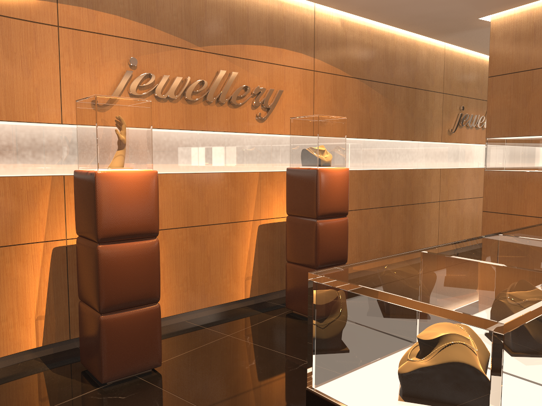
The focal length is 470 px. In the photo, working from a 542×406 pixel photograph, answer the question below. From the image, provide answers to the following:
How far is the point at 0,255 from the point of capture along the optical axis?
11.3ft

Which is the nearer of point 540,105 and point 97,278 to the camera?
point 97,278

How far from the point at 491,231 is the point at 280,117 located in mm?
3029

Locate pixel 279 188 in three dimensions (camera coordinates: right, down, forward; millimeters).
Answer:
(97, -161, 5188)

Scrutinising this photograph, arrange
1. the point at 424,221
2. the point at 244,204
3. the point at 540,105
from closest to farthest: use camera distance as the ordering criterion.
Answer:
the point at 244,204, the point at 540,105, the point at 424,221

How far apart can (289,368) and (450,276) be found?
7.90 ft

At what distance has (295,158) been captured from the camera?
469cm

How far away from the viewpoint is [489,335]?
3.39 ft

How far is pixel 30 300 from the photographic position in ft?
11.9

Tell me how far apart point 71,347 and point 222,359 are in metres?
1.29

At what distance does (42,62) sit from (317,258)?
9.40 feet

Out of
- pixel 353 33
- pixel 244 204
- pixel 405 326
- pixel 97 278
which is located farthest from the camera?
pixel 353 33

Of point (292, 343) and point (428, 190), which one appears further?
point (428, 190)

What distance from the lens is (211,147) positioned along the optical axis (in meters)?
4.60

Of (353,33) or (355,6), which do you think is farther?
(353,33)

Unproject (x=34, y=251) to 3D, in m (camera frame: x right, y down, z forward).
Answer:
(-1.82, 0.37, 3.61)

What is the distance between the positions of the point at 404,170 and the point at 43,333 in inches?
196

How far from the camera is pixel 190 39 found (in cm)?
435

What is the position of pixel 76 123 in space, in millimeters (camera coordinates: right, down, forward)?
(-1408, -577, 3398)

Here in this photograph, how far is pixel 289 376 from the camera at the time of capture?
342cm

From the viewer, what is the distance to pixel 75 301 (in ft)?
12.7

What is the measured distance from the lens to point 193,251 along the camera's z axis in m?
4.54

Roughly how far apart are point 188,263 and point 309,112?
2227 mm
